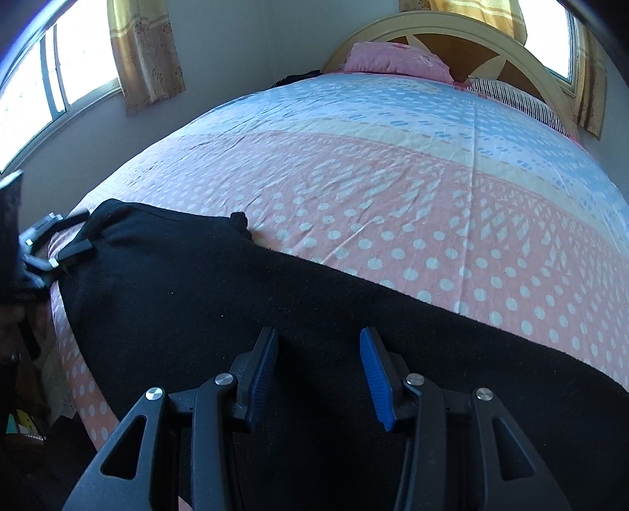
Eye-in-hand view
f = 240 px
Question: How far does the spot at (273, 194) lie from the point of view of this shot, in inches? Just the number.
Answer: 8.1

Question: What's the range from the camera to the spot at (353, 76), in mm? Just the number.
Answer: 851

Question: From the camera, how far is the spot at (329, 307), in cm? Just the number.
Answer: 12.9

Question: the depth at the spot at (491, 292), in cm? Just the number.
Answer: 11.9

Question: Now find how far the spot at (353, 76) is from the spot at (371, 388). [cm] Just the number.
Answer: 123.0

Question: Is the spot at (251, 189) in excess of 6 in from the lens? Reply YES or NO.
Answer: YES

